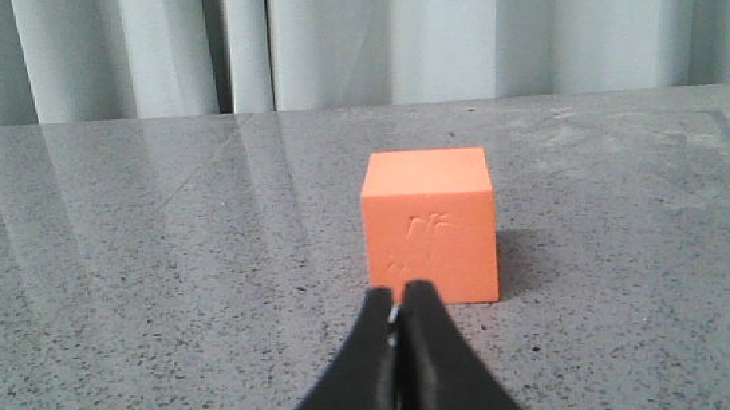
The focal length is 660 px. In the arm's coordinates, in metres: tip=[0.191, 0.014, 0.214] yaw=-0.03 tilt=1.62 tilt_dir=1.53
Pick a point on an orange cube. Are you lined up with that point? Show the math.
Orange cube: at (430, 228)
Spot straight below the gripper: below the picture
Gap right in the picture ≈ 0.006 m
Gap up in the picture ≈ 0.179 m
Picture right, in the arm's axes = (cos(yaw), sin(yaw)) = (cos(-0.03), sin(-0.03)) = (1.000, -0.030)
Picture up, in the arm's axes = (-sin(yaw), cos(yaw)) = (0.030, 1.000)
Move = gap right × picture right + gap up × picture up = 0.006 × (1.000, -0.030) + 0.179 × (0.030, 1.000) = (0.011, 0.179) m
Goal = tip + move = (0.191, 0.014) + (0.011, 0.179) = (0.202, 0.193) m
Distance to move = √(0.011² + 0.179²) = 0.179 m
Lined up (within 0.02 m)? 0.179 ≥ 0.02, so no
